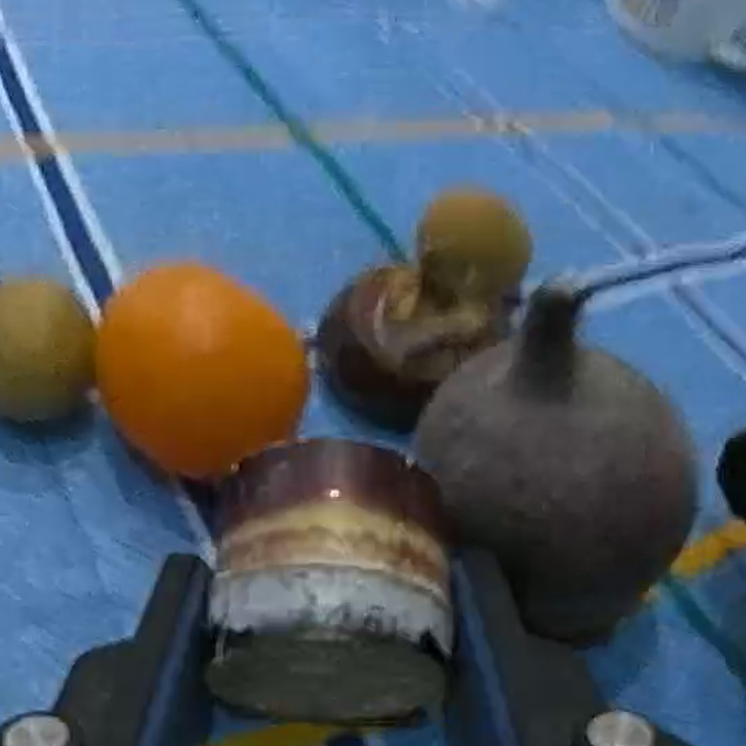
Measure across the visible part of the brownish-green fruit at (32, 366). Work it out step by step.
Real size: about 2.6 cm
Opposite edges: (32, 277), (32, 423)
Apparent size = 423 - 277 = 146 px
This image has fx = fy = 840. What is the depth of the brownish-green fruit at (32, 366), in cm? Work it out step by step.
Distance = focal length * real size / apparent size = 840 * 2.6 / 146 = 15.0 cm
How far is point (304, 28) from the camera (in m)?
0.30
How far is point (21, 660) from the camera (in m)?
0.12
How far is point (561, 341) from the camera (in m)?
0.12
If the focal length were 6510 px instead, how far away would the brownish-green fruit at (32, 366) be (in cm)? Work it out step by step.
Distance = focal length * real size / apparent size = 6510 * 2.6 / 146 = 115.9 cm
